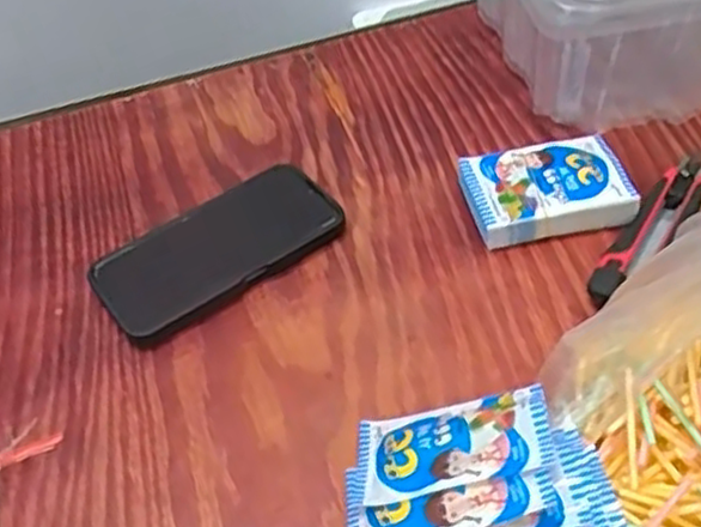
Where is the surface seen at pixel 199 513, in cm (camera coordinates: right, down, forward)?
(-8.1, 13.4, 44.8)

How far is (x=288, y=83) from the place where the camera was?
0.701 metres

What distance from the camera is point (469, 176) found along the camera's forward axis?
0.585 meters

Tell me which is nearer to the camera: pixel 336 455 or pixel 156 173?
pixel 336 455

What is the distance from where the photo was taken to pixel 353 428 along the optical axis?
18.74 inches

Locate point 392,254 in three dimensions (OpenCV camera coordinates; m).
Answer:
(0.029, -0.006, 0.564)

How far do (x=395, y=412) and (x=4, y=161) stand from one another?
1.275 feet

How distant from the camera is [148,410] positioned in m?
0.495

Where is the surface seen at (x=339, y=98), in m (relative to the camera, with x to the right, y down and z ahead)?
(-0.009, -0.135, 0.684)

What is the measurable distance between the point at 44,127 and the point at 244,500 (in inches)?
14.90

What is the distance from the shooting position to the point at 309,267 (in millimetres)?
561

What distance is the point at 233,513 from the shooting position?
44.9 cm

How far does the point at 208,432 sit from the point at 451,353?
0.500 ft

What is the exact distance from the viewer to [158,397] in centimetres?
50.2

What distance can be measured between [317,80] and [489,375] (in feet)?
1.043

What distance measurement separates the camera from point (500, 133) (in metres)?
0.647

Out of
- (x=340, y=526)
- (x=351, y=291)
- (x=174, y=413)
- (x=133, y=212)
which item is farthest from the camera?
(x=133, y=212)

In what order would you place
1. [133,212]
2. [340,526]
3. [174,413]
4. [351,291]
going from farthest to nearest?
[133,212] > [351,291] > [174,413] > [340,526]

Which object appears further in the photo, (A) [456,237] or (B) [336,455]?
(A) [456,237]

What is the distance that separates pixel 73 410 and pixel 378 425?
7.23 inches

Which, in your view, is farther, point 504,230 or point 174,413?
point 504,230

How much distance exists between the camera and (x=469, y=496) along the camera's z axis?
1.342 ft

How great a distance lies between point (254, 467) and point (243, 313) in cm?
11.2
